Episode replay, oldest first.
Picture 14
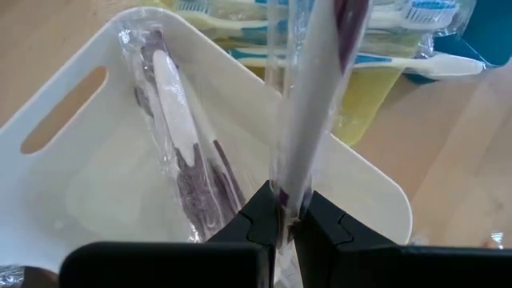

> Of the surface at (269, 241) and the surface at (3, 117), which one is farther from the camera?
In this photo, of the surface at (3, 117) and the surface at (269, 241), the more distant one is the surface at (3, 117).
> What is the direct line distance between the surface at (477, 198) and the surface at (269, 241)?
The distance of the surface at (477, 198) from the surface at (269, 241) is about 0.305m.
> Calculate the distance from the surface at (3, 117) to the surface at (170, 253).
The distance of the surface at (3, 117) from the surface at (170, 253) is about 0.216m.
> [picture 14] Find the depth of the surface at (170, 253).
The depth of the surface at (170, 253) is 0.035m.
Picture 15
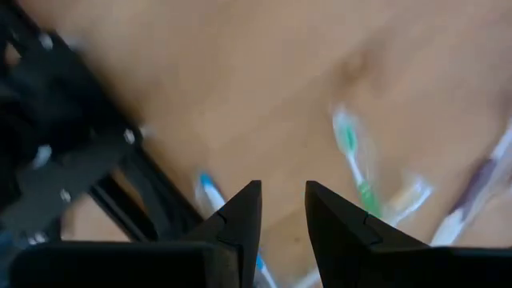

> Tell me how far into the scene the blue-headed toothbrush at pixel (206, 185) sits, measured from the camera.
The z-distance from the camera to the blue-headed toothbrush at pixel (206, 185) is 0.264m.
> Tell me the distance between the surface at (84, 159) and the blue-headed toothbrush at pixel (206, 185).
Taking depth into account, the surface at (84, 159) and the blue-headed toothbrush at pixel (206, 185) are 0.118m apart.
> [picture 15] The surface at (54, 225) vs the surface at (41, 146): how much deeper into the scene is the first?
The depth of the surface at (54, 225) minus the depth of the surface at (41, 146) comes out to 0.096m.
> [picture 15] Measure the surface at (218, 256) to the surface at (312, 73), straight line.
A straight line from the surface at (218, 256) to the surface at (312, 73) would be 0.202m long.
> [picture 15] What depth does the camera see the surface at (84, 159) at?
The image puts the surface at (84, 159) at a depth of 0.245m.
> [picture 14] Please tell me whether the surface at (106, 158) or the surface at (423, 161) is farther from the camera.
Of the surface at (106, 158) and the surface at (423, 161), the one with the larger depth is the surface at (423, 161).
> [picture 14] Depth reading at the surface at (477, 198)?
The range from the camera to the surface at (477, 198) is 0.265m.
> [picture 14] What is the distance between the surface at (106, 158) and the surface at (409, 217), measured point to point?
The 3D distance between the surface at (106, 158) and the surface at (409, 217) comes to 0.199m.
